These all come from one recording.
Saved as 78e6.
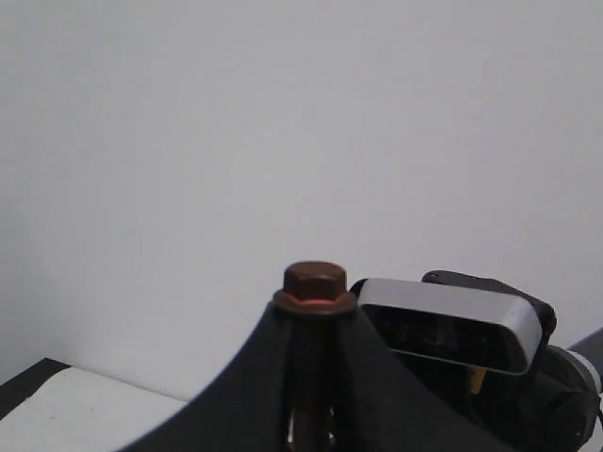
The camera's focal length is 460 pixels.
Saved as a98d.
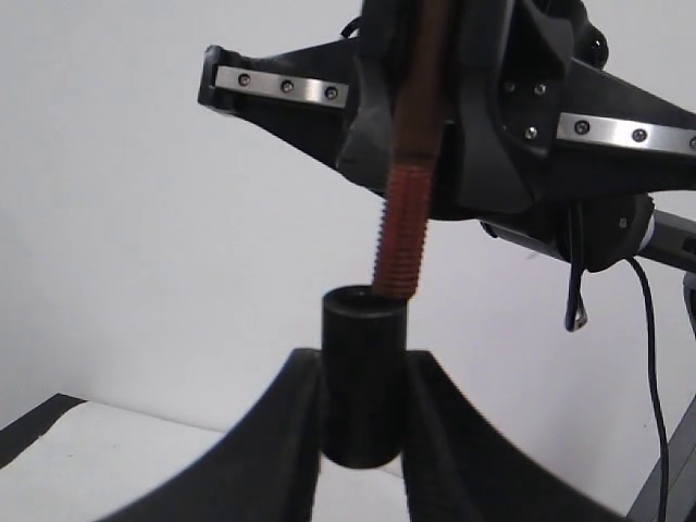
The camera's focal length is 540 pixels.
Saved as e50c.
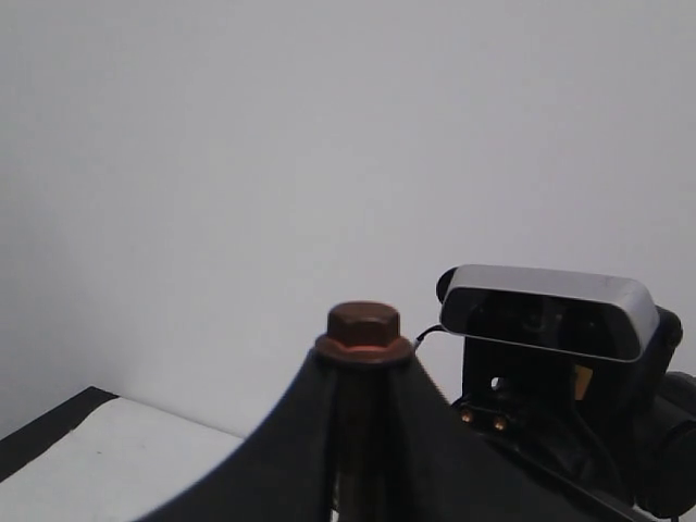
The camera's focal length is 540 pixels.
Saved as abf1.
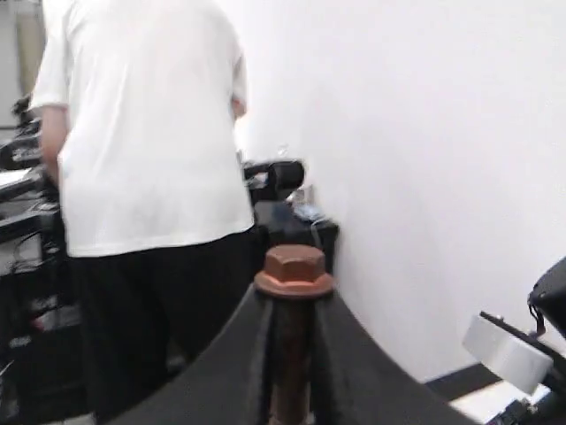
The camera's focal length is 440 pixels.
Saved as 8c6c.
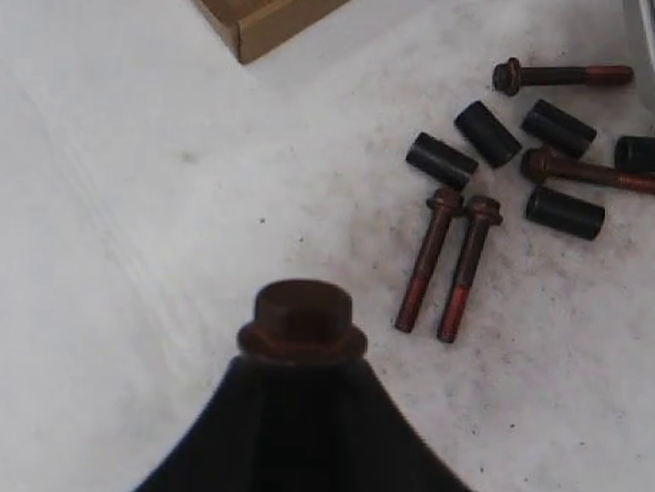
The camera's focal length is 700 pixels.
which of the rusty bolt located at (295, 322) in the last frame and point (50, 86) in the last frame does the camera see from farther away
Point (50, 86) in the last frame.
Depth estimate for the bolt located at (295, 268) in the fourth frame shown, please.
Approximately 105mm.
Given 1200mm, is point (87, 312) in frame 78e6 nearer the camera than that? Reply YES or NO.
YES.
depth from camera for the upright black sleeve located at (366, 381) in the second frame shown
Approximately 99mm.
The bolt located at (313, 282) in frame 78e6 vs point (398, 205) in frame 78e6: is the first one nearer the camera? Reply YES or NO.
YES.
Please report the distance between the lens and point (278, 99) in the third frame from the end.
Approximately 572mm.
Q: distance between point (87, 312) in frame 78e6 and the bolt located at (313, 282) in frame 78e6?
Approximately 673mm.
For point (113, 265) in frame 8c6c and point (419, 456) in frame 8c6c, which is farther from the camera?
Point (113, 265) in frame 8c6c.
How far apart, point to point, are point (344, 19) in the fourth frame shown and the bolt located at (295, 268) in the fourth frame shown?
Approximately 1136mm.
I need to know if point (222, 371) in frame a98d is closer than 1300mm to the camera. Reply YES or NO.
YES.
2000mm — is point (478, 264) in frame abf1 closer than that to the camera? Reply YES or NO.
YES.
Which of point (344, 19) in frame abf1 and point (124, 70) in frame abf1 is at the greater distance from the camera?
Point (344, 19) in frame abf1.
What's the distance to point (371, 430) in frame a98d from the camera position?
Approximately 101mm.
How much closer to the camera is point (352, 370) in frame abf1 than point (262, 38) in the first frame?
466mm.
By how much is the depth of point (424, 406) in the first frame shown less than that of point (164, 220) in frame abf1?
797mm.
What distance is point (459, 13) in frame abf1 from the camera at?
Approximately 815mm.
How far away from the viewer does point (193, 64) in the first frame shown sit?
Approximately 565mm.
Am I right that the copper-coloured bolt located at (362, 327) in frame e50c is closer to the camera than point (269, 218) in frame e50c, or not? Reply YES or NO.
YES.
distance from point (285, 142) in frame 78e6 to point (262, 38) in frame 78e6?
Approximately 123mm.
